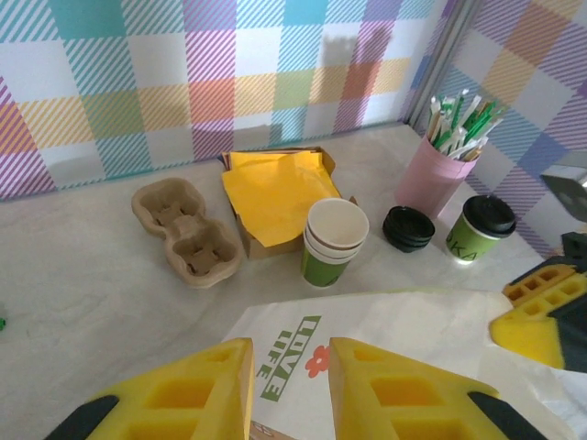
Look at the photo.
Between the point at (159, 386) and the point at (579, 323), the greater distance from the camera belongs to the point at (579, 323).
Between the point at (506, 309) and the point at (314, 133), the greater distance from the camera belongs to the point at (314, 133).
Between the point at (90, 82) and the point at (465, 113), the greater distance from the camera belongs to the point at (465, 113).
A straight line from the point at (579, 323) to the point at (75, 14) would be 64.1 centimetres long.
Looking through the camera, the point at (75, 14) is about 49.1 centimetres away.
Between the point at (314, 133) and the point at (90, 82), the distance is 48.9 centimetres.
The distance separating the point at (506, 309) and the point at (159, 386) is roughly 23.1 centimetres.
